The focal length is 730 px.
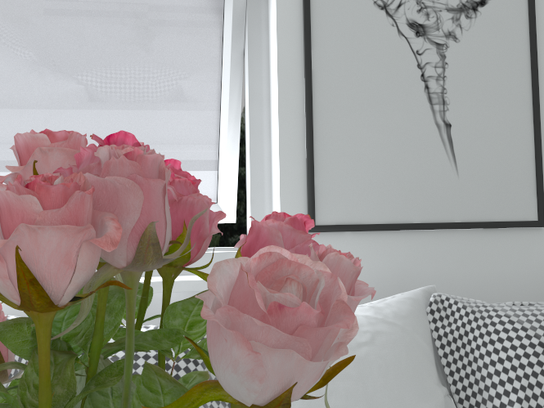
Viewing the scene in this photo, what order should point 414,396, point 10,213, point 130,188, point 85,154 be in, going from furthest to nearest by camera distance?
point 414,396 → point 85,154 → point 130,188 → point 10,213

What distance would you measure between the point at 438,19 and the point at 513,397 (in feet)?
3.67

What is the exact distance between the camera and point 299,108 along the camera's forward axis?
2.05 m

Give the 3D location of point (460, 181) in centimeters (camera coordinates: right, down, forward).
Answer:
(55, -7, 211)

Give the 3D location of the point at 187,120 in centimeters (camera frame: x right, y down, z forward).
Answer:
(-27, -27, 236)

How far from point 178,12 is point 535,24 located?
108cm

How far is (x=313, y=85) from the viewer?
6.72 feet

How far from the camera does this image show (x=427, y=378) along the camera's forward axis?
5.14 feet

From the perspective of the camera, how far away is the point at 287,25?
6.73 feet

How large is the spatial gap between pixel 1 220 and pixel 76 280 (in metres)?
0.04

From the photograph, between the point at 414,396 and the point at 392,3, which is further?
the point at 392,3

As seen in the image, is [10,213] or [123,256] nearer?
[10,213]

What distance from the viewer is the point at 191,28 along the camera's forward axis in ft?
7.30

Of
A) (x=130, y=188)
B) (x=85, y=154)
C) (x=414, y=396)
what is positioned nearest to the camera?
(x=130, y=188)

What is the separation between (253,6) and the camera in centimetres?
218

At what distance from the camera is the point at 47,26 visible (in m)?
2.16

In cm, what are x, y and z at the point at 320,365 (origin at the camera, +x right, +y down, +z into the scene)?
(2, 6, 26)

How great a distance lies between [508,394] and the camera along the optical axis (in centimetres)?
154

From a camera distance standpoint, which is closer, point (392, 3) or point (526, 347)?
point (526, 347)

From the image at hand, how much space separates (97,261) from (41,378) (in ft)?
0.20

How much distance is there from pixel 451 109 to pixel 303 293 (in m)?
1.93

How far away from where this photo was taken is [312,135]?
6.68 ft

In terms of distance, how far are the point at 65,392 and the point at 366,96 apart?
1.78 metres
